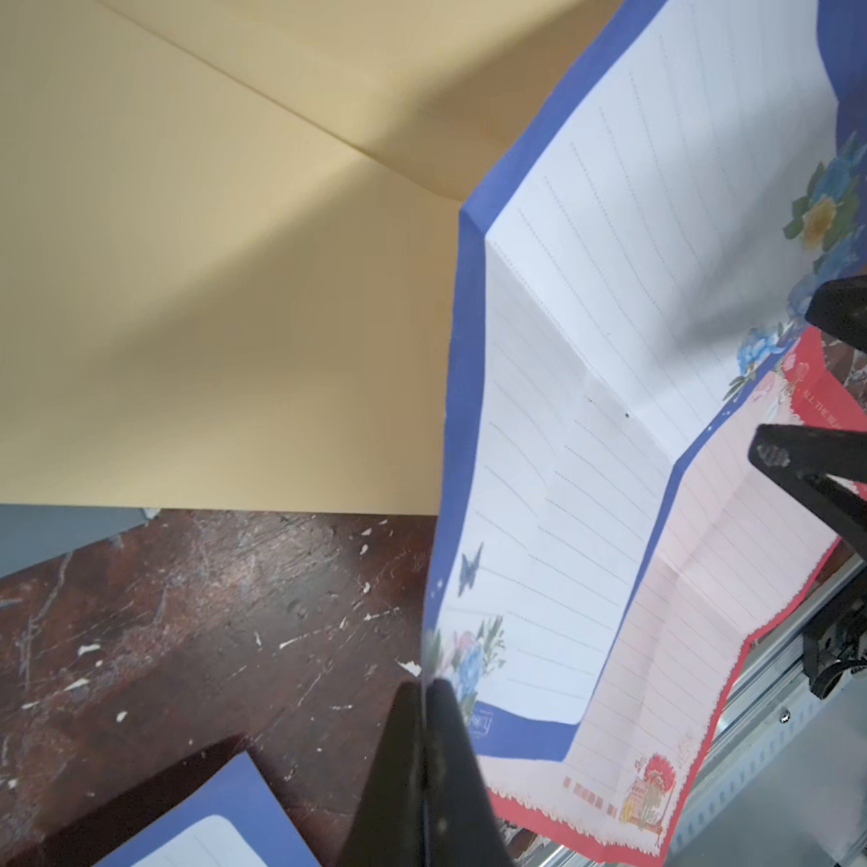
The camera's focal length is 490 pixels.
Prompt: Does the end effector have to travel left to line up with the tan envelope at x=152, y=300? Answer yes or no.
Response: Yes

Prompt: Seen from my wrist camera, is the tan envelope at x=152, y=300 above or below my line, and how far? Answer in cm.
Response: Nudge it 6.2 centimetres up.

Prompt: I need the approach-axis distance from the fingertips to the tan envelope at x=152, y=300. Answer in cm.
Response: About 5.4 centimetres, forward only.

